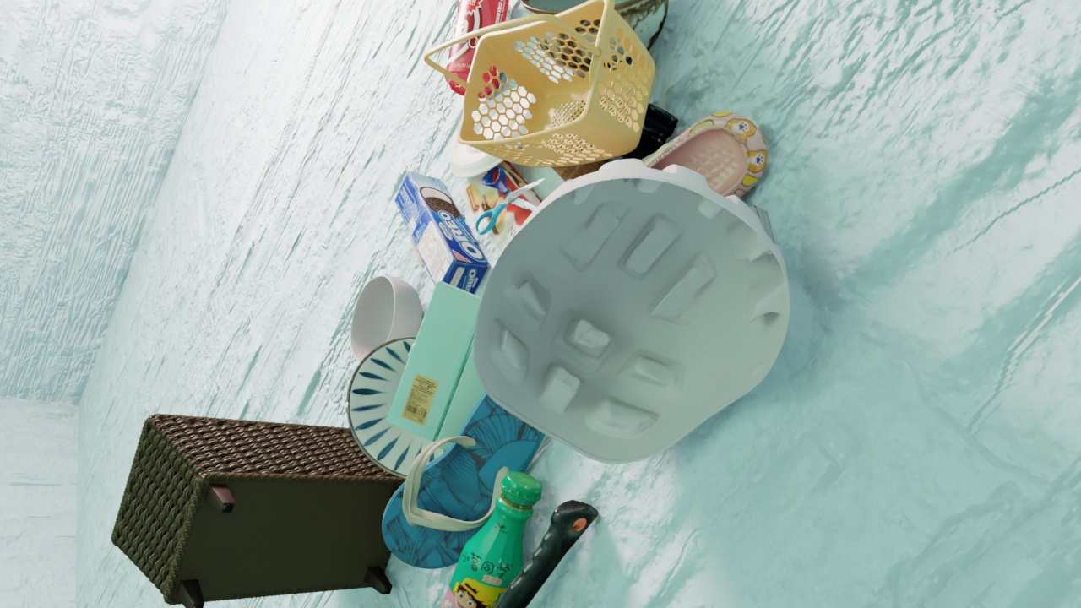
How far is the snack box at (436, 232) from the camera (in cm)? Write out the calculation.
Edge pixels: (407, 172), (474, 292)
Physical size across the line of sight ≈ 19.1 cm
Apparent size = √((474 − 407)² + (292 − 172)²) = 137 px
Focal length ≈ 770 px
Depth = focal length × physical size / apparent size = 770 × 19.1 / 137 = 107.4 cm
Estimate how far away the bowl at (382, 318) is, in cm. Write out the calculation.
Edge pixels: (409, 284), (356, 359)
Physical size across the line of sight ≈ 13.2 cm
Apparent size = √((409 − 356)² + (359 − 284)²) = 92 px
Depth = focal length × physical size / apparent size = 770 × 13.2 / 92 = 110.5 cm
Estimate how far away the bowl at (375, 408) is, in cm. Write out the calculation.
Edge pixels: (380, 345), (403, 477)
Physical size across the line of sight ≈ 16.8 cm
Apparent size = √((403 − 380)² + (477 − 345)²) = 134 px
Depth = focal length × physical size / apparent size = 770 × 16.8 / 134 = 96.5 cm
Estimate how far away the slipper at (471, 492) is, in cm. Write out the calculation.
Edge pixels: (511, 414), (400, 559)
Physical size across the line of sight ≈ 20.7 cm
Apparent size = √((511 − 400)² + (559 − 414)²) = 183 px
Depth = focal length × physical size / apparent size = 770 × 20.7 / 183 = 87.1 cm
